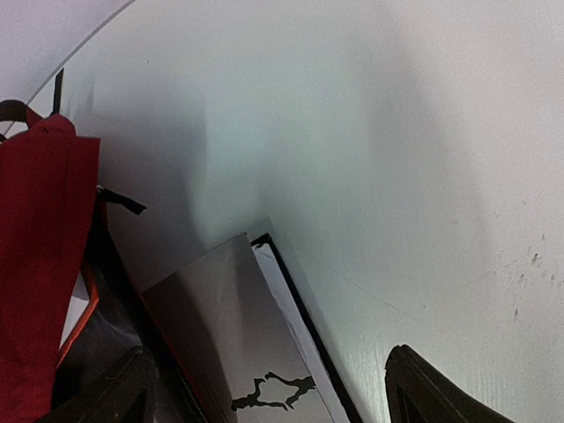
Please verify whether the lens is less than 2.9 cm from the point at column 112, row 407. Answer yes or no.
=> no
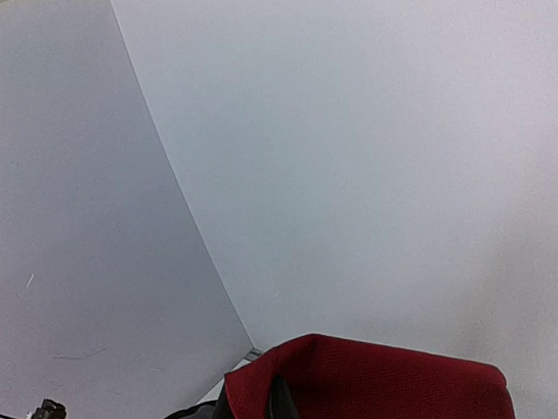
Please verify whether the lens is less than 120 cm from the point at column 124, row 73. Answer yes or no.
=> yes
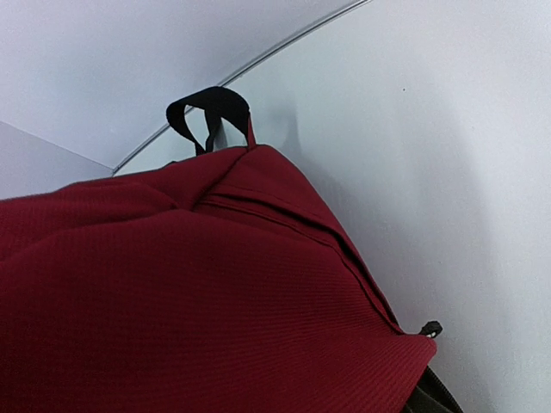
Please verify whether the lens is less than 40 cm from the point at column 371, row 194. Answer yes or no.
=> yes
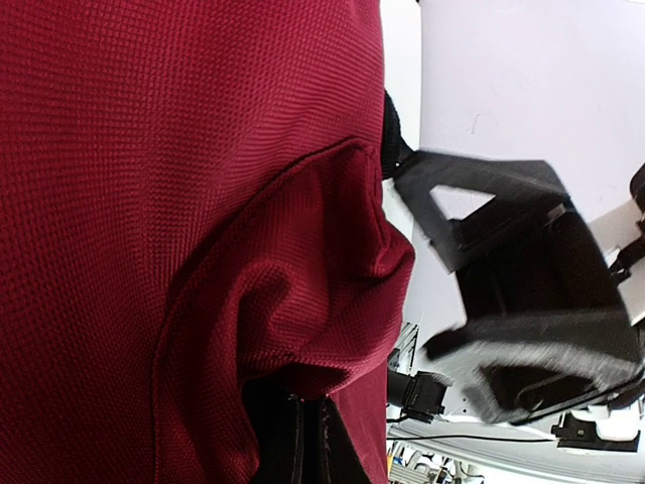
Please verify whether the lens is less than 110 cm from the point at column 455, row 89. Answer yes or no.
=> yes
